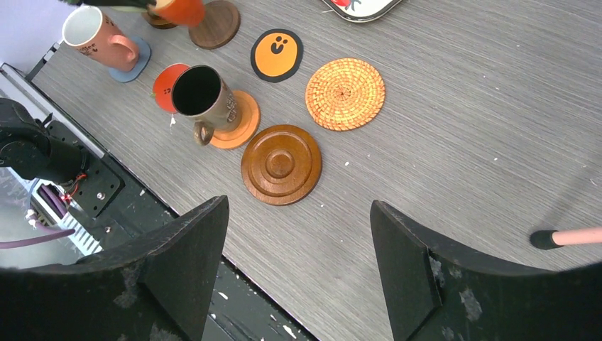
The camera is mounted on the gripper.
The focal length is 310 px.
* **the orange coaster at pixel 346,87 width (real) (inches):** 4.1
* **true width of the brown wooden coaster at pixel 281,165 (inches):** 4.3
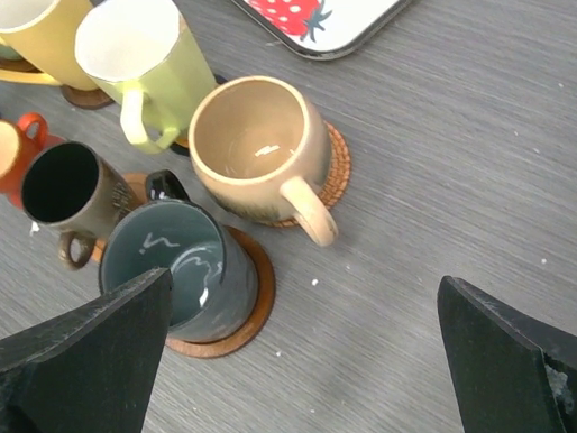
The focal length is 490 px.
* **the tan mug at pixel 259,141 width (real) (inches):** 3.7
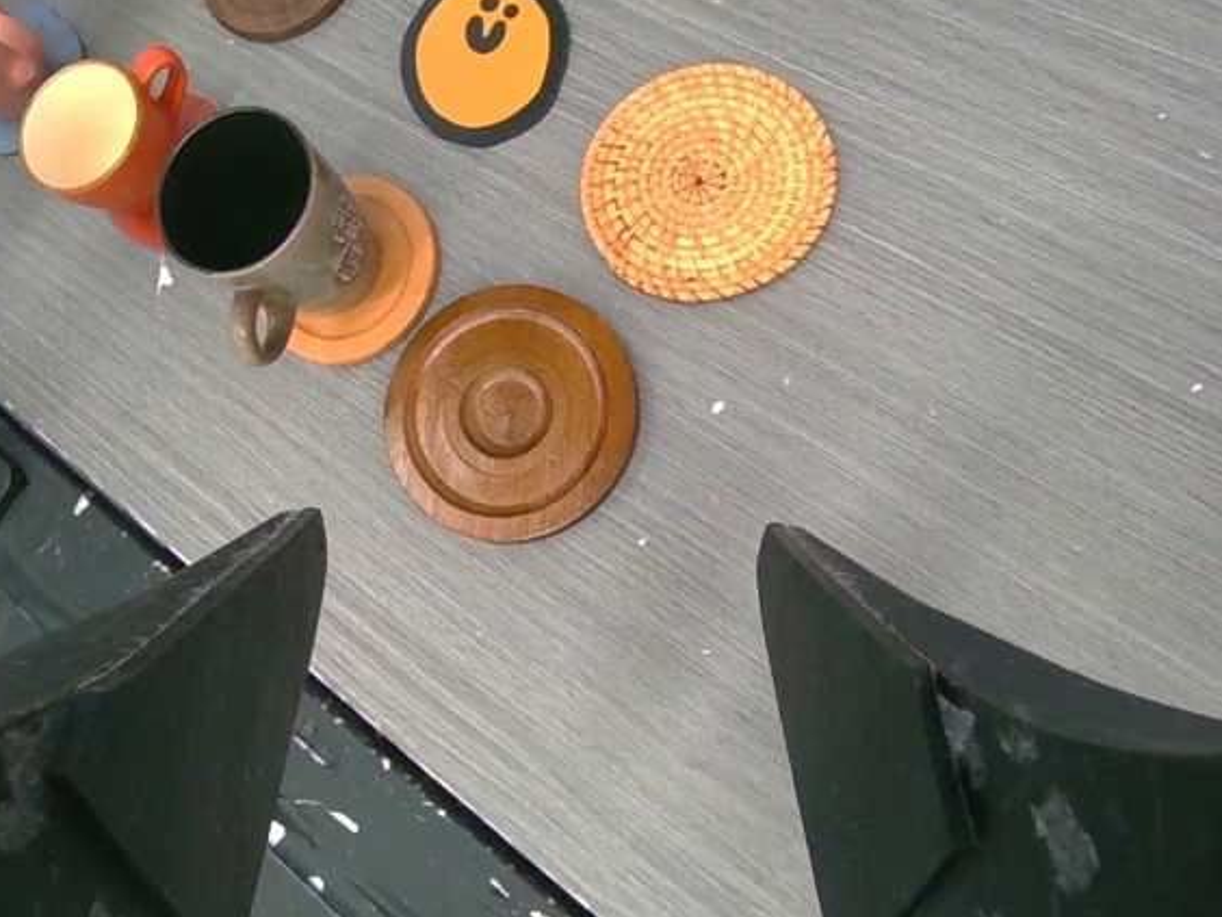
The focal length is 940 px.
* **the tan cup at pixel 256,204 width (real) (inches):** 2.6
